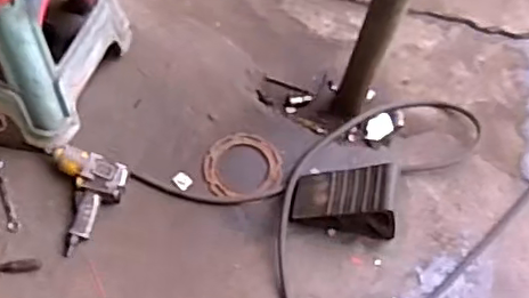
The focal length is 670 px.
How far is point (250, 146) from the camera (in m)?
1.65
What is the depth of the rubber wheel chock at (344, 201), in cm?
154.4
